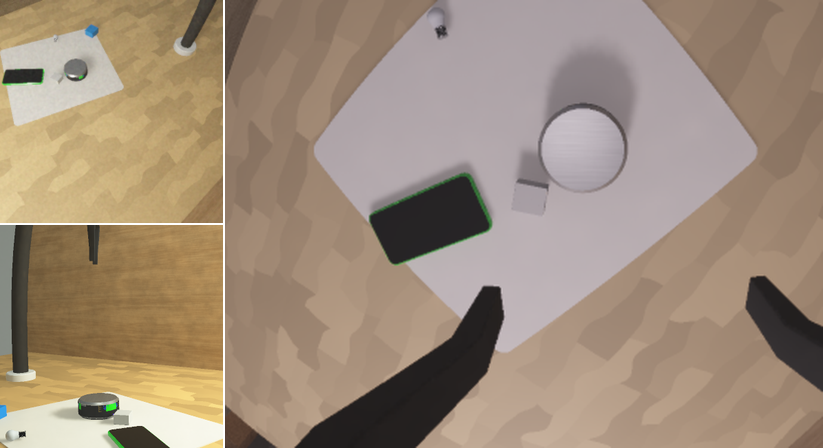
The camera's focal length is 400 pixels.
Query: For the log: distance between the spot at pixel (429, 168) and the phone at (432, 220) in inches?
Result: 2.2 in
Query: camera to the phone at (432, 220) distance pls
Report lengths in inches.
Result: 17.2 in
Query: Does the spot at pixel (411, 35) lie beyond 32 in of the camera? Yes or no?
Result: No
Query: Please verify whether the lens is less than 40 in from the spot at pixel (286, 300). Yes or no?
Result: Yes
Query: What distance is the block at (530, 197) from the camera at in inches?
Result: 15.8 in
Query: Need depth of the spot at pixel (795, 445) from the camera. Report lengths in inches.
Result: 19.5 in
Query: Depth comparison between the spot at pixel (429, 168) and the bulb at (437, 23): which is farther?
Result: The spot at pixel (429, 168)
